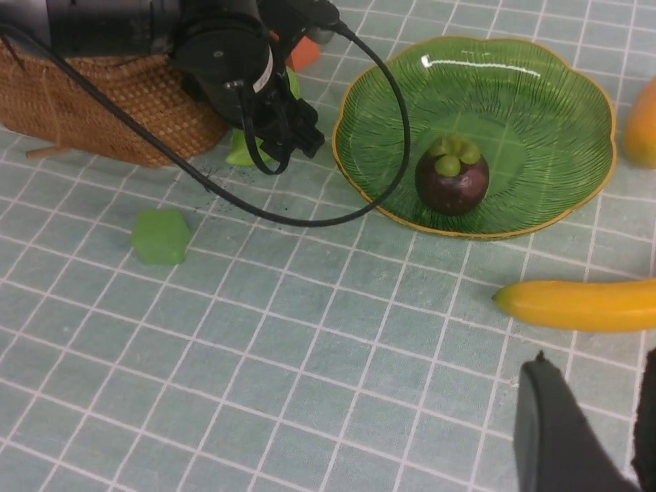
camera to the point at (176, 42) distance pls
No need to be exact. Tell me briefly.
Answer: Roughly 40 cm from the viewpoint.
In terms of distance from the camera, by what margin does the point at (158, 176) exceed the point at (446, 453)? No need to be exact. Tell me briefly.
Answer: 19 cm.
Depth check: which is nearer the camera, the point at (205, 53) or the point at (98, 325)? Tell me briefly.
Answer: The closer one is the point at (205, 53).
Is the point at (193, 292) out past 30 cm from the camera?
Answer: Yes
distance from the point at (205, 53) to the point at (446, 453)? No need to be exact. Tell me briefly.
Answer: Roughly 31 cm in a straight line.
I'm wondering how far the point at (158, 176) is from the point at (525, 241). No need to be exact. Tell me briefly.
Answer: I get 36 cm.
